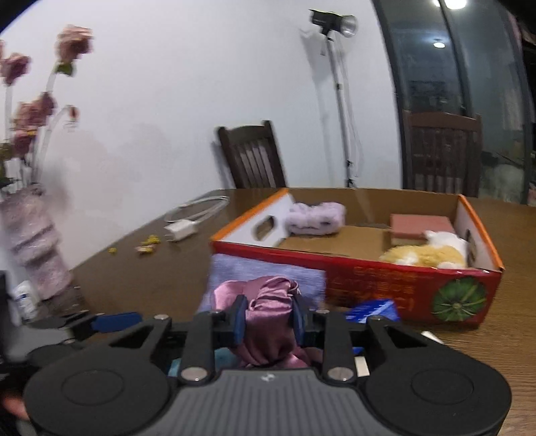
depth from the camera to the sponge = 32.3 centimetres
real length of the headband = 10.7 centimetres
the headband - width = 5.3 centimetres
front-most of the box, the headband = the box
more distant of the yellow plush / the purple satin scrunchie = the yellow plush
